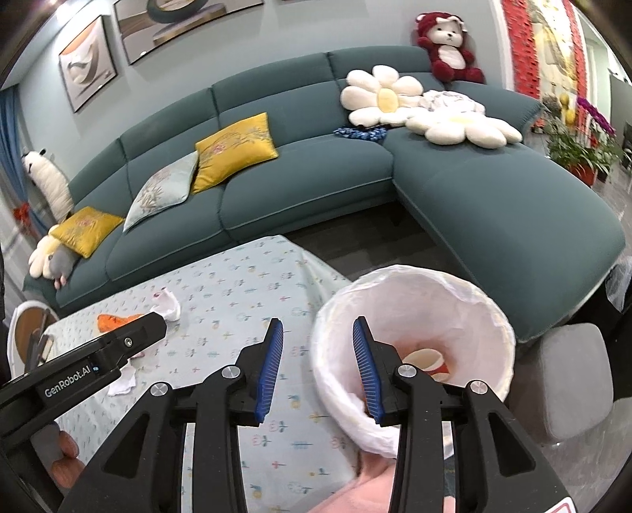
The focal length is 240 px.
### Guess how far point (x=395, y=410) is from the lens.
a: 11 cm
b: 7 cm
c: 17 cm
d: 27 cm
b

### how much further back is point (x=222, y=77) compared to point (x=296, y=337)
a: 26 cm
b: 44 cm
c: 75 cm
c

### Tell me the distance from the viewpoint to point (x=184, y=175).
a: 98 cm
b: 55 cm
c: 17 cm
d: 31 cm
a

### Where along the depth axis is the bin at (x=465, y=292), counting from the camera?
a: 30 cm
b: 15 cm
a

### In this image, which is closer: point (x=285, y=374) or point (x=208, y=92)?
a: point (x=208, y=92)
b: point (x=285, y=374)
b

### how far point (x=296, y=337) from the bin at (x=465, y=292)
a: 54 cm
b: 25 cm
b

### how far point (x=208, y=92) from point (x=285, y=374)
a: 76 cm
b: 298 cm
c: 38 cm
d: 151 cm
d

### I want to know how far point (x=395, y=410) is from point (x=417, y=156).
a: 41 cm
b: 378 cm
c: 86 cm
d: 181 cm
c

